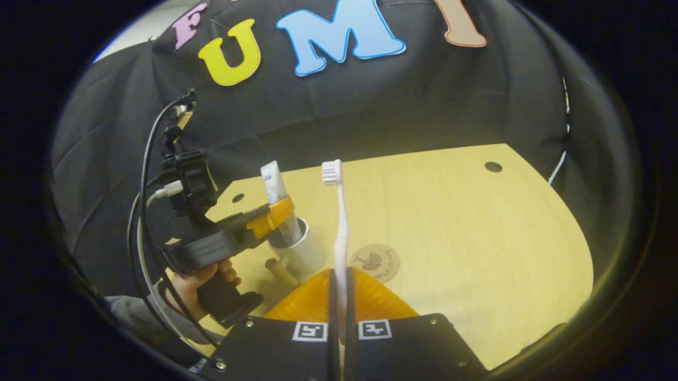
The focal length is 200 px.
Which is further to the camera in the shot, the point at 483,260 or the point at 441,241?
the point at 441,241

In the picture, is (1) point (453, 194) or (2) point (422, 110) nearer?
(1) point (453, 194)

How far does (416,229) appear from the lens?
0.345 m

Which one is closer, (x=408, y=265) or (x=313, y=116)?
(x=408, y=265)

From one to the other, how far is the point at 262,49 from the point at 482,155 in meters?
0.850

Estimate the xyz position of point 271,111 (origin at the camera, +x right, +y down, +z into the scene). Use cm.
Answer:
(-25.5, -33.8, 65.0)

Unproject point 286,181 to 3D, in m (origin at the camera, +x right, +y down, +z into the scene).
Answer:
(-0.186, -0.036, 0.684)

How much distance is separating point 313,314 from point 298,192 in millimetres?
531

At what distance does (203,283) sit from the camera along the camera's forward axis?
0.133 meters

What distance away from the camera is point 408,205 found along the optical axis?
0.412m

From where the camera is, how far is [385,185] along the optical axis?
504mm

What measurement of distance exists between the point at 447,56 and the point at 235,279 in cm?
71.2

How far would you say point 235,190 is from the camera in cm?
74.4

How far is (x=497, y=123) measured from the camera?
1.454 ft

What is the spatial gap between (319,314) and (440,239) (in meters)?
0.298

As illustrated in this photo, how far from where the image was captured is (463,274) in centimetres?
23.1

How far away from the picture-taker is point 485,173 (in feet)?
1.355

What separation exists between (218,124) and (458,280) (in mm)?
1001

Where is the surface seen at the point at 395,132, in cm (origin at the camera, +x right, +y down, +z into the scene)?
(18.0, -20.8, 58.3)

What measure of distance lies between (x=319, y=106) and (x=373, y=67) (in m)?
0.234

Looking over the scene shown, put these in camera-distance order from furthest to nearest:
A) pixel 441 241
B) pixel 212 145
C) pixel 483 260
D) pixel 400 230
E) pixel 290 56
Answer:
1. pixel 212 145
2. pixel 290 56
3. pixel 400 230
4. pixel 441 241
5. pixel 483 260

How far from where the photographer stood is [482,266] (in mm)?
228

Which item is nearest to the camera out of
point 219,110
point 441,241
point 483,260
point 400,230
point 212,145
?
point 483,260
